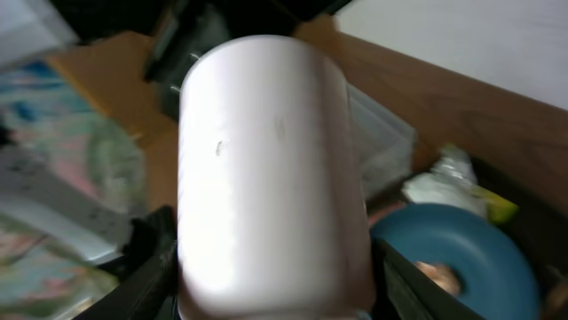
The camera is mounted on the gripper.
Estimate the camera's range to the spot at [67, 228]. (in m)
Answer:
Approximately 0.370m.
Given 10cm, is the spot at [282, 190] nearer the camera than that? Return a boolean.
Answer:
true
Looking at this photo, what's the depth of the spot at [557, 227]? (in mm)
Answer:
Roughly 384mm.
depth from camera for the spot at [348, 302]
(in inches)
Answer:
The camera is 3.0in from the spot at [348, 302].
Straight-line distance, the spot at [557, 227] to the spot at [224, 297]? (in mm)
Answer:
Around 500mm, point to point.
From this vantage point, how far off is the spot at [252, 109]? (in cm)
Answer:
Somewhere near 8.5cm.
